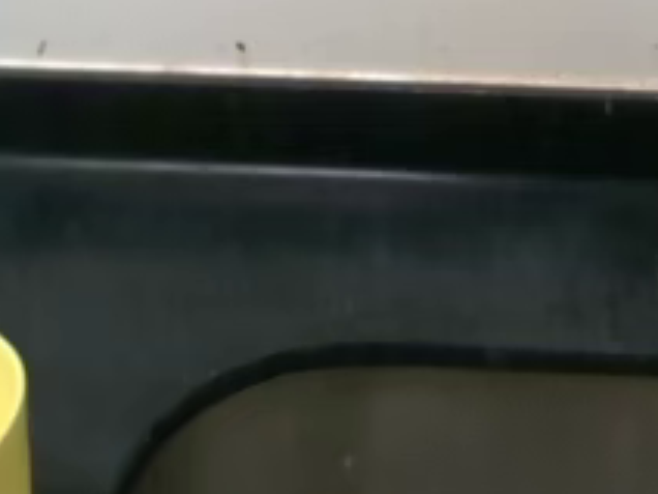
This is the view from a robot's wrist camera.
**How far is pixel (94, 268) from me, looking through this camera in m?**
Around 0.443 m.

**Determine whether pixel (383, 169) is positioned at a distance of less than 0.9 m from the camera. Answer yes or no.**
Yes.

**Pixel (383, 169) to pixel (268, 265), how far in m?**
Around 0.096 m.

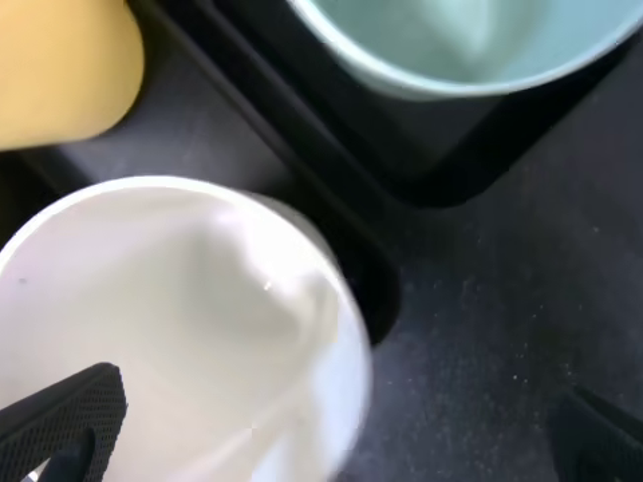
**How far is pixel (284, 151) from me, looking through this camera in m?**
Around 0.153 m.

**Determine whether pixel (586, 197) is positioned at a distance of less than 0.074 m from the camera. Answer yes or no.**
No.

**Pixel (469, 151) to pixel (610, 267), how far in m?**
Around 0.068 m.

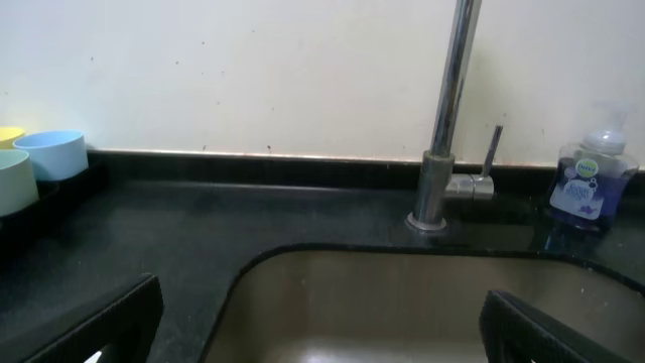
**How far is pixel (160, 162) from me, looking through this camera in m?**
Around 0.503 m.

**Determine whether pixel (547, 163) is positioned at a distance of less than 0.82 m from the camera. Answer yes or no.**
Yes.

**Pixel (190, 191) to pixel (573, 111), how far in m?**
Around 0.574 m.

